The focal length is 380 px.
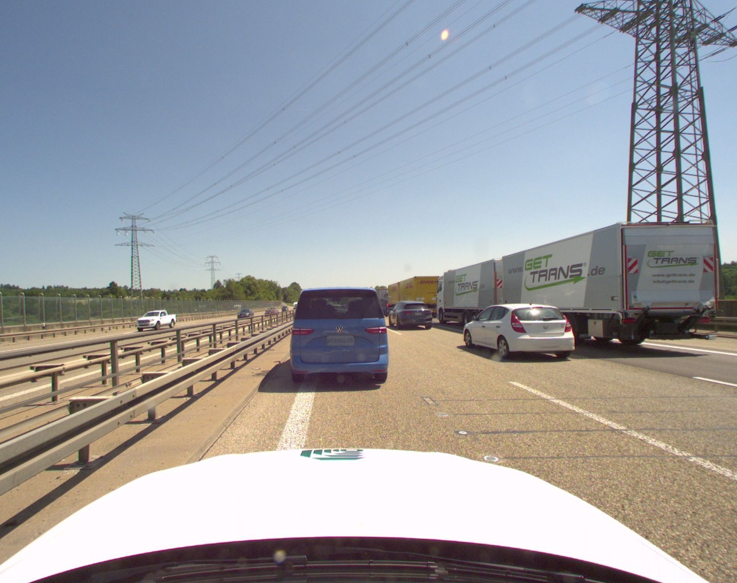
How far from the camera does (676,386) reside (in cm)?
727

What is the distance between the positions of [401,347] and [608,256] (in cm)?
668

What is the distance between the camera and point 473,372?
8736mm

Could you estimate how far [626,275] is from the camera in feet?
37.0

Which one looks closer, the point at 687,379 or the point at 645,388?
the point at 645,388

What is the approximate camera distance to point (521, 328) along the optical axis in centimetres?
1039

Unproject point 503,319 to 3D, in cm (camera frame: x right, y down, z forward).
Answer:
(364, 77, 1107)

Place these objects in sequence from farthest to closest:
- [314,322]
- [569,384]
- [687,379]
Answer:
[687,379] > [569,384] > [314,322]

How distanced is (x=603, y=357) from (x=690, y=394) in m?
4.28

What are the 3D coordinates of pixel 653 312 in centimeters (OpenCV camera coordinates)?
(778, 59, 1161)

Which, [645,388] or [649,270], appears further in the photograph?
[649,270]

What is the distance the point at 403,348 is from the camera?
1335 cm

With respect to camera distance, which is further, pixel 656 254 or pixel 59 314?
pixel 59 314

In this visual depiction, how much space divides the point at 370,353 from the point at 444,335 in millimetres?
12277

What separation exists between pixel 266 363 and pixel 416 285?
97.9 feet

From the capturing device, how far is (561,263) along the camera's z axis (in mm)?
14330

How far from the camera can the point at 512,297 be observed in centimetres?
1796

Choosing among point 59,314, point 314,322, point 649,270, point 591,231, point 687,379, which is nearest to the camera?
point 314,322

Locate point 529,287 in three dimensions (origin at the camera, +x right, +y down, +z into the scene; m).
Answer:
(6.40, -0.12, 16.45)

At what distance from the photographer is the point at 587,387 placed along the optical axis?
7.20 m

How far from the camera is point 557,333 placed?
10322 millimetres

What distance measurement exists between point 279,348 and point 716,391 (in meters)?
10.5

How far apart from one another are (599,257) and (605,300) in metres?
1.30
